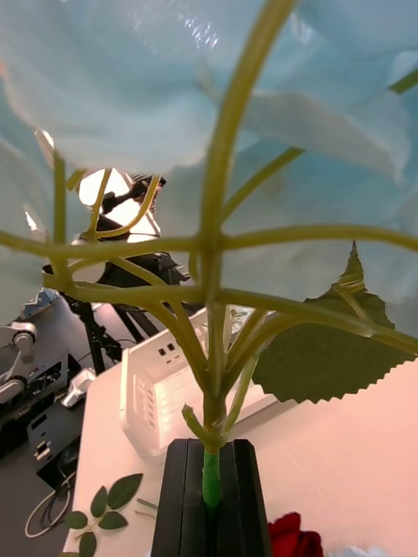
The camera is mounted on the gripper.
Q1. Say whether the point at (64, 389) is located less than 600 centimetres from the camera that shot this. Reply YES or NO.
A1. YES.

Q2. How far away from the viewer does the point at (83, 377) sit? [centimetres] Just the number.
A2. 223.0

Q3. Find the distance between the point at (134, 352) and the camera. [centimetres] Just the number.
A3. 82.9

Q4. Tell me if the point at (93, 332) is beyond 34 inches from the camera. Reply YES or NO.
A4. YES.

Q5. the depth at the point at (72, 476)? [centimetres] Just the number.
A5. 179.5

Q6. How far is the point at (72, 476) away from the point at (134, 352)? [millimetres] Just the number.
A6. 1403

